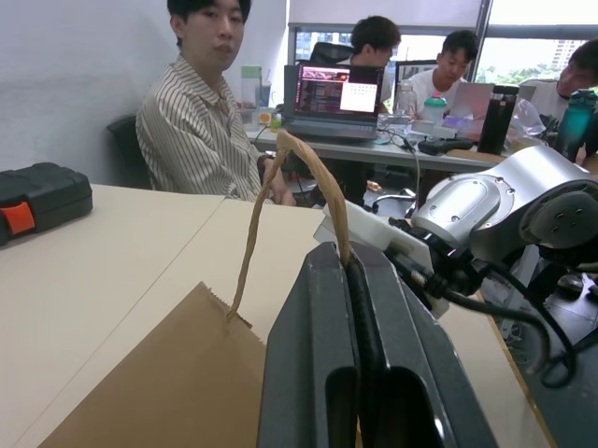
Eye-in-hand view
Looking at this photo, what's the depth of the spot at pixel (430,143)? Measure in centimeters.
119.3 cm
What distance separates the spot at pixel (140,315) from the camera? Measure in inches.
17.5 in
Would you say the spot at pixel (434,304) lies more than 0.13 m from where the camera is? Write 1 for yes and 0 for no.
1
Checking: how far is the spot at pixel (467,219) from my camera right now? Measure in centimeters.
26.8 cm
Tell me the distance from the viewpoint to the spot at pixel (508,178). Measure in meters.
0.285 m
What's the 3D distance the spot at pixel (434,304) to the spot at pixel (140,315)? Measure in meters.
0.347 m
